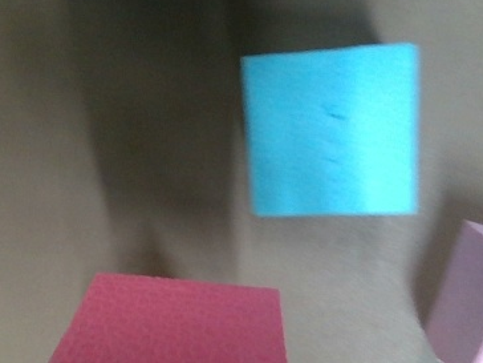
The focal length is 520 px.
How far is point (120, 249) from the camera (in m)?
0.276
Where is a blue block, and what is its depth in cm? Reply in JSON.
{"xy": [329, 113], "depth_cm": 18.5}
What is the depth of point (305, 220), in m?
0.253
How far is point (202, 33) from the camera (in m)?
0.244
